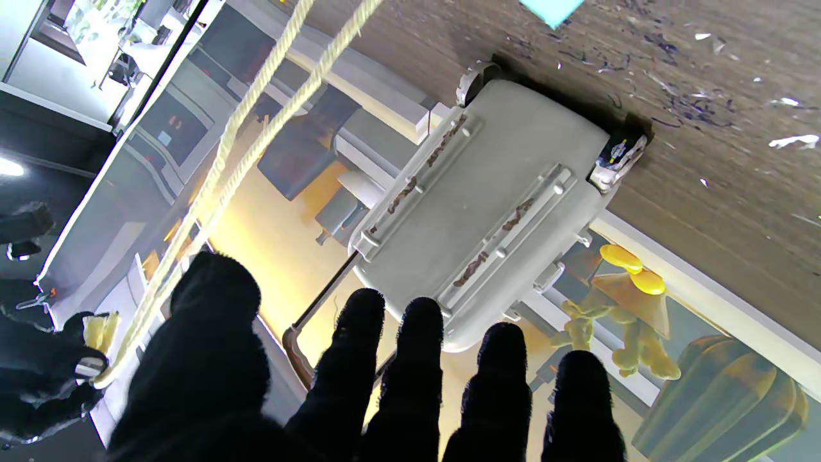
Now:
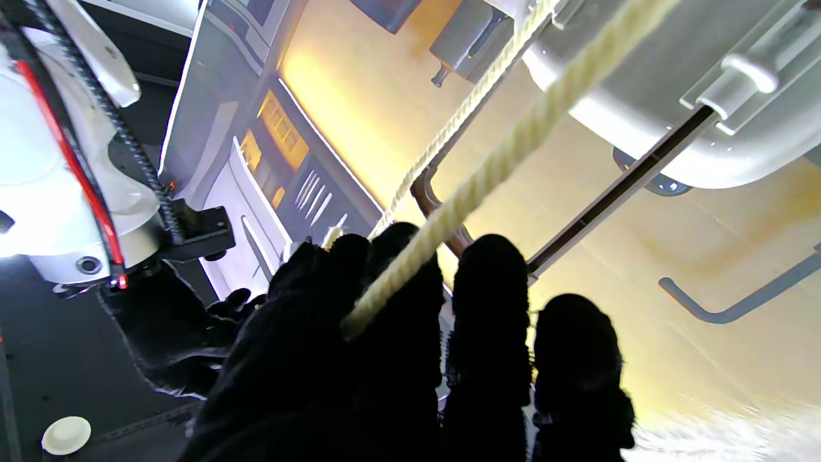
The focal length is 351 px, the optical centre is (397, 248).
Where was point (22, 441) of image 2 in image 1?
out of view
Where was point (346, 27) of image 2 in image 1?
[254, 186]
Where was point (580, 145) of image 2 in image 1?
hidden
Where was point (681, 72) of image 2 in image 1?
[416, 297]
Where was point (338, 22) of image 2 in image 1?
[248, 181]
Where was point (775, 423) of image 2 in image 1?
out of view
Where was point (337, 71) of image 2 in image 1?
[243, 217]
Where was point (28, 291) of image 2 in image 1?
out of view
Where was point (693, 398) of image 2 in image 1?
out of view
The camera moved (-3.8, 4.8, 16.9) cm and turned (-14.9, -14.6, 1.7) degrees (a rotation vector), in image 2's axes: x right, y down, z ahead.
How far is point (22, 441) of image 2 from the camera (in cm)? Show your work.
Match in image 1: out of view, so can't triangulate
Estimated depth ~ 134.6 cm
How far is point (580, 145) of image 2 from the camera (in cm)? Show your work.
Match in image 1: hidden, so can't triangulate
Estimated depth ~ 39.3 cm
